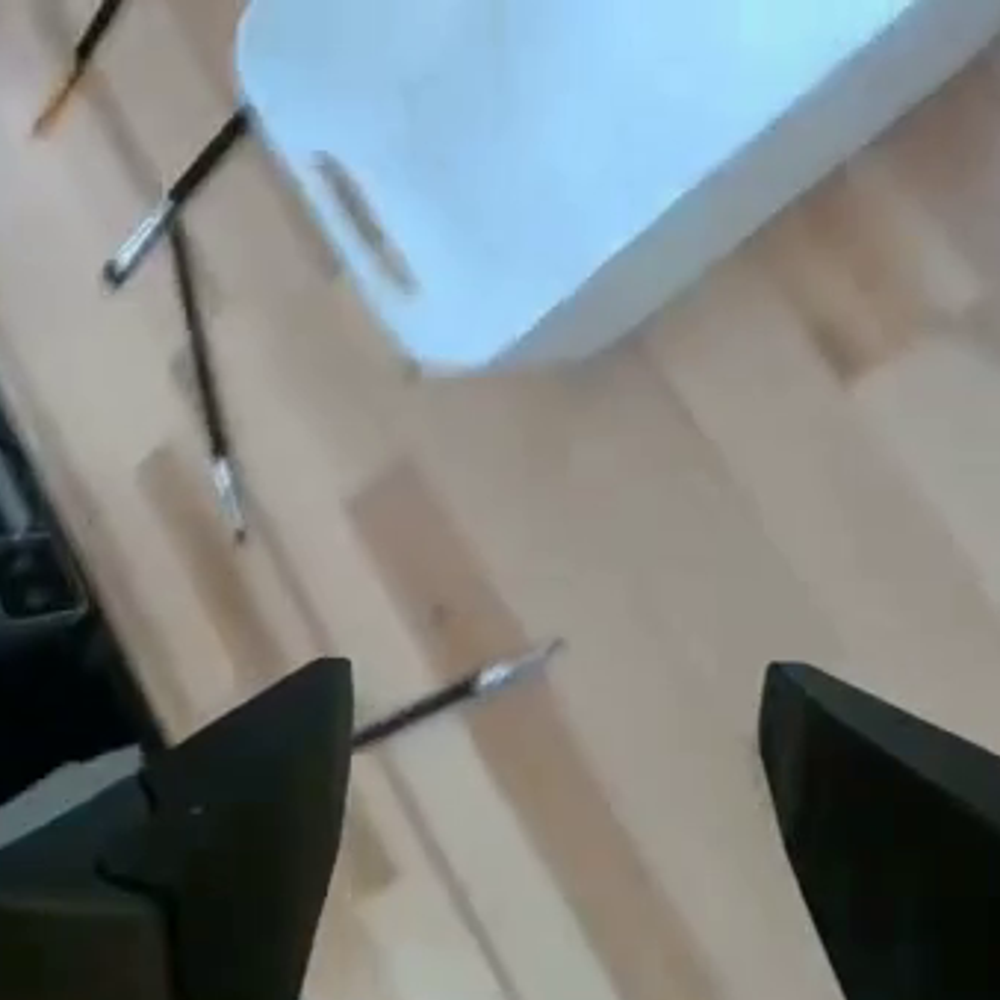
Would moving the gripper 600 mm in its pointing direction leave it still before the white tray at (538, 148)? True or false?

False.

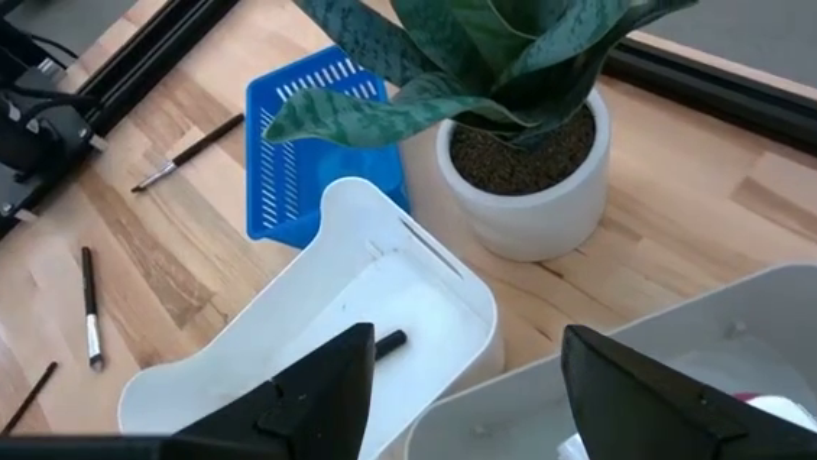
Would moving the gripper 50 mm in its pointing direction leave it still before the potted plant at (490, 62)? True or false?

True.

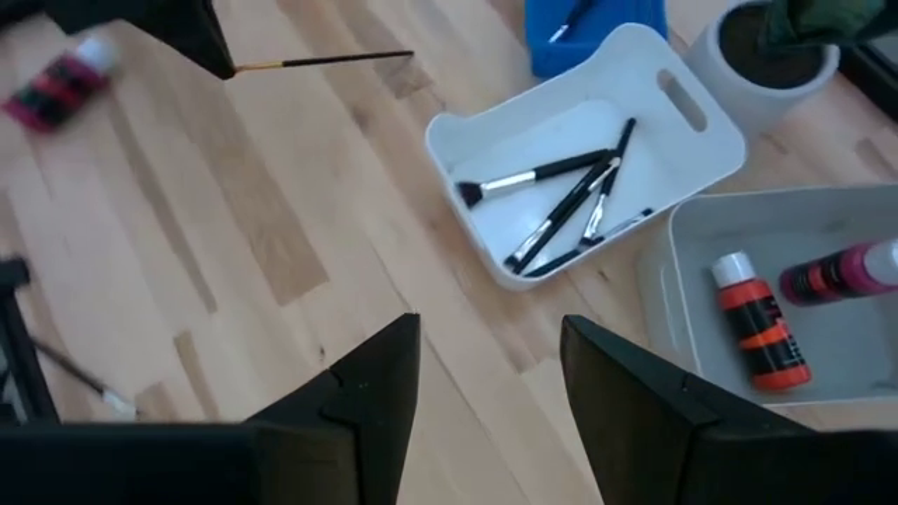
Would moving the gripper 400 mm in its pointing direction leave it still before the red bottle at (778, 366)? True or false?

False.

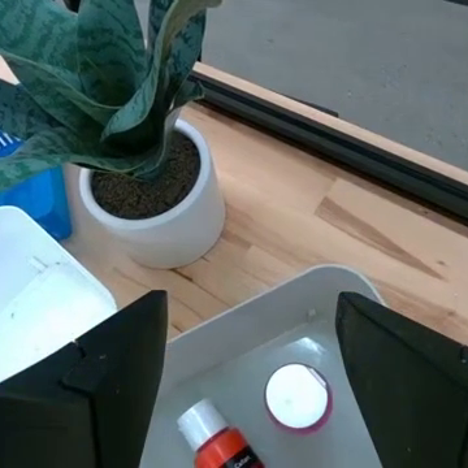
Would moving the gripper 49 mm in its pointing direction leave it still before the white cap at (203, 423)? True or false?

True.

